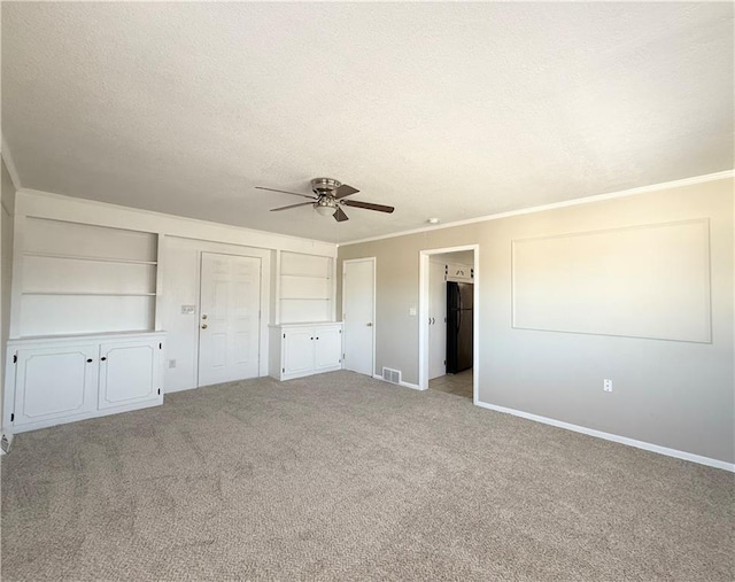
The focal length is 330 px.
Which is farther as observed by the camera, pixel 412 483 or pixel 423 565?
pixel 412 483

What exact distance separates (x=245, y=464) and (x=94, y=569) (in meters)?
1.07

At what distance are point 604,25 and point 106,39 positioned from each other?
2013 millimetres

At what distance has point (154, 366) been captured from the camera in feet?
12.9

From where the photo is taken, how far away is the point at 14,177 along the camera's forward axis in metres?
2.95

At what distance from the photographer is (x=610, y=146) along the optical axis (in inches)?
87.7

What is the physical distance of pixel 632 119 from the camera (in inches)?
75.0

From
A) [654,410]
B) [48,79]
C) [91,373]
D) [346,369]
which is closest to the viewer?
[48,79]

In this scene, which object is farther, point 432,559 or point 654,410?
point 654,410

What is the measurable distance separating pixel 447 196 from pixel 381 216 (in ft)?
3.26

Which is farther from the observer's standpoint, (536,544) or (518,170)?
(518,170)

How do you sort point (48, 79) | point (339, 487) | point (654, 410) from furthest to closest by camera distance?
point (654, 410)
point (339, 487)
point (48, 79)

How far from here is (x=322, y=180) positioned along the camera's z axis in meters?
2.82

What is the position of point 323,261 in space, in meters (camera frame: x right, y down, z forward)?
(-0.86, -0.58, 6.33)

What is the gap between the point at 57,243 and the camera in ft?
12.1

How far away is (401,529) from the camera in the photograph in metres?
1.88

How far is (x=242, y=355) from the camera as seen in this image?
5.20 m

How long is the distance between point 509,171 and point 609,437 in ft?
8.90

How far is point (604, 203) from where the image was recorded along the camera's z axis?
3.23 meters

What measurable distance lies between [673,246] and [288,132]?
3333mm

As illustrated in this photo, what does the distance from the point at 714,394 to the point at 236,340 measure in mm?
5482

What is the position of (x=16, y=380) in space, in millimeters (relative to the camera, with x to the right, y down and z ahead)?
(-3295, 841, 3074)

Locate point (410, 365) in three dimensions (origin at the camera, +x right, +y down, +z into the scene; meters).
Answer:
(0.65, 1.13, 4.96)
